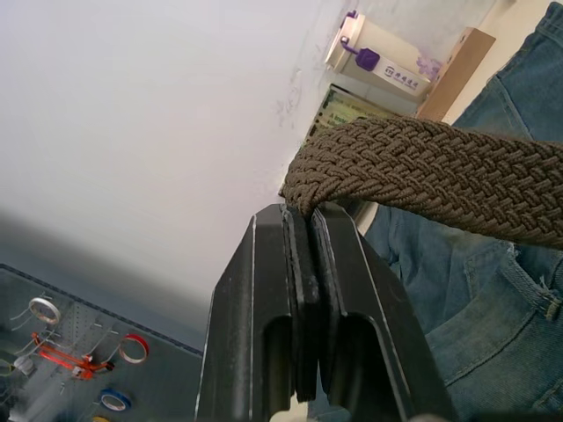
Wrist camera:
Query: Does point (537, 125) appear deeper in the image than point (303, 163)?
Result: yes
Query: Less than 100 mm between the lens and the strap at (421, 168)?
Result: yes
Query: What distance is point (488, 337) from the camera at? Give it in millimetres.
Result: 235 mm
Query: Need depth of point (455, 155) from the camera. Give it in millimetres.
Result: 88 mm
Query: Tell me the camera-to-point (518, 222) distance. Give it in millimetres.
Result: 87 mm
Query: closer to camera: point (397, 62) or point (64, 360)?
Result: point (397, 62)
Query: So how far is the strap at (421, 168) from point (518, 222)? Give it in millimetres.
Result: 29 mm
